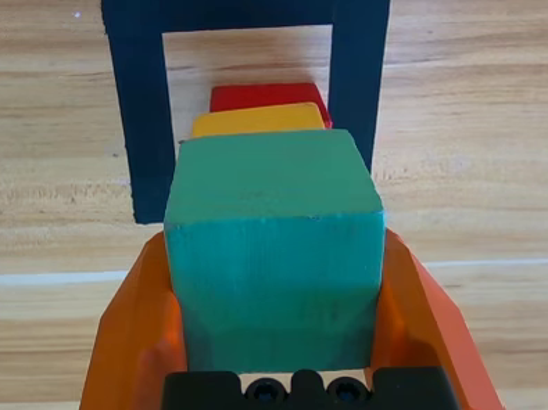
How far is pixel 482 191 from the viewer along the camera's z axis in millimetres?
242

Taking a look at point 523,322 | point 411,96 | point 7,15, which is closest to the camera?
point 7,15

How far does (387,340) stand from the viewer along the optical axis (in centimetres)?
11.0

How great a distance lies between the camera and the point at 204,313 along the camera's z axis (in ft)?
0.372

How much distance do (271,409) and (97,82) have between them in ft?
0.543

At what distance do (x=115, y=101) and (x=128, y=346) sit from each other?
0.135 metres

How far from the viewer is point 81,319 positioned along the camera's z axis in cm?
26.6

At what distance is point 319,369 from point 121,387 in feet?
0.158

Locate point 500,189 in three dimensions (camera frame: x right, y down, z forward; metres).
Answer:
(0.097, -0.007, 0.242)

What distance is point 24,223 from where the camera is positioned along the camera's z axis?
0.773 ft

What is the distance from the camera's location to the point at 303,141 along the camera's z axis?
0.422 ft

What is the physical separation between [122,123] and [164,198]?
38 millimetres

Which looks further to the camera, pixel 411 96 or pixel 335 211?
pixel 411 96

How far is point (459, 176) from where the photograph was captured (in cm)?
23.8

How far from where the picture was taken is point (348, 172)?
117 mm

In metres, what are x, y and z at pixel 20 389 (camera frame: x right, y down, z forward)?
(-0.141, 0.103, 0.291)

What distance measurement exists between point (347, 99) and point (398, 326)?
0.422 ft

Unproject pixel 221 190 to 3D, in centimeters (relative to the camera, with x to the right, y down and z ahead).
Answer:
(-1.1, -0.3, 11.3)

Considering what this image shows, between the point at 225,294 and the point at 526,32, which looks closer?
the point at 225,294

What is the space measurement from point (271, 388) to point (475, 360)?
3.8cm

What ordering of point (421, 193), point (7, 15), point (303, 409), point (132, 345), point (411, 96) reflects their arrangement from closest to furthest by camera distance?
point (303, 409) < point (132, 345) < point (7, 15) < point (411, 96) < point (421, 193)

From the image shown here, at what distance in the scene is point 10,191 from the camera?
227 mm

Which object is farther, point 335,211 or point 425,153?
point 425,153
